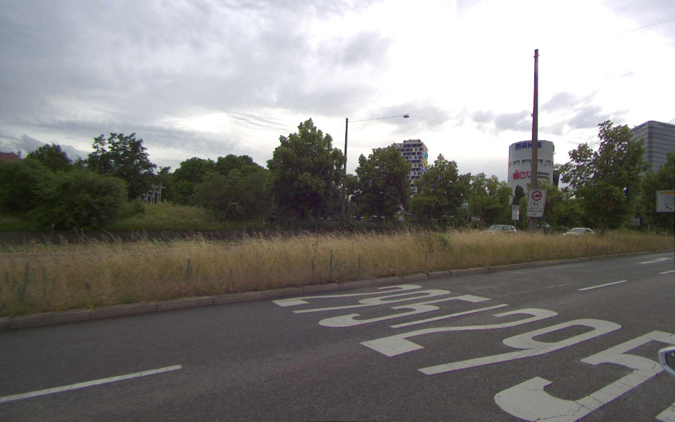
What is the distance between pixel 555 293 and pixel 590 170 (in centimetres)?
2138

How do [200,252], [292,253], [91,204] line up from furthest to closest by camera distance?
[91,204] > [292,253] > [200,252]

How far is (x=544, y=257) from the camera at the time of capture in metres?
14.7

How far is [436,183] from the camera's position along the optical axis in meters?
44.4

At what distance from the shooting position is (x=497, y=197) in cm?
4875

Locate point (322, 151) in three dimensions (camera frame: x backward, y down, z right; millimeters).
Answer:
(-33236, -5756, -1658)

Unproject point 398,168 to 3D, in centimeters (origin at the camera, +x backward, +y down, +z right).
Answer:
(-3770, -466, 636)

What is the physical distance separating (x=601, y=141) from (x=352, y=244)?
22.1 meters

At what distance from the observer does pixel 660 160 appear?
112 feet

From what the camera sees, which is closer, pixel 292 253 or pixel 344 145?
pixel 292 253

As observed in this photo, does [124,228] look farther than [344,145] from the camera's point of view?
No

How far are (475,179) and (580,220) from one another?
3498 cm

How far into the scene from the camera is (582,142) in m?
24.8

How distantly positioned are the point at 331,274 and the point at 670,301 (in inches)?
277

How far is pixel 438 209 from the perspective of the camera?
4337cm

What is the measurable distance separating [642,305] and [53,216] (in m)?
29.4

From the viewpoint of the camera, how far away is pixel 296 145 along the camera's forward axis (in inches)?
1311

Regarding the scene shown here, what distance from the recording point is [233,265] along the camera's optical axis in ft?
27.2

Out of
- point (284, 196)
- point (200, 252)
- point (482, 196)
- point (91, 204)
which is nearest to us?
point (200, 252)

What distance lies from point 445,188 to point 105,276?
1639 inches

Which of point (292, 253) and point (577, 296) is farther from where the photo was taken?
point (292, 253)

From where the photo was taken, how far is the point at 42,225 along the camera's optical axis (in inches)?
883

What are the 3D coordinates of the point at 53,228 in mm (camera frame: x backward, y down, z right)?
(-22743, 967, -18846)
